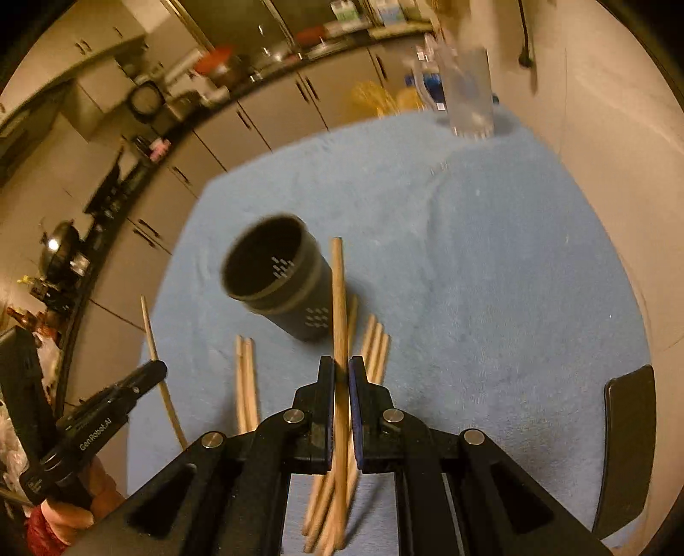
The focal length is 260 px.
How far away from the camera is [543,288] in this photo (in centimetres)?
19.1

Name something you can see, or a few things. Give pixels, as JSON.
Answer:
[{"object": "dark perforated plastic holder", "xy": [278, 278]}, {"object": "long wooden chopstick", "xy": [338, 295]}]

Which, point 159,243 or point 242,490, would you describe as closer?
point 242,490

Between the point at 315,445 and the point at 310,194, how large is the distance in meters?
0.36

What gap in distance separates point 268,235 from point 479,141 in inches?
13.52

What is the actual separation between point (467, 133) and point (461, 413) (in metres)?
0.39

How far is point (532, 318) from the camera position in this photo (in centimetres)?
18.6

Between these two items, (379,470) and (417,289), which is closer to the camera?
(379,470)

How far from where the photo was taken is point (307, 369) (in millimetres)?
247

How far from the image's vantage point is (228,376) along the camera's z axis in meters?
0.28

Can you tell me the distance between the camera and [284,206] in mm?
383

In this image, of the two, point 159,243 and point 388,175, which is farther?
point 159,243

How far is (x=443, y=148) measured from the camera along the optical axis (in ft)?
1.06

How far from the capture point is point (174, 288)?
0.40 metres

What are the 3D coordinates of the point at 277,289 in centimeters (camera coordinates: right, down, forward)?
(-4.1, -0.5, 17.8)

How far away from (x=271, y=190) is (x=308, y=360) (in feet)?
1.03

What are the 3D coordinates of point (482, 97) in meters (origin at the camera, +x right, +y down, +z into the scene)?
(0.209, -0.287, 0.252)

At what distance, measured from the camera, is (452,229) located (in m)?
0.26
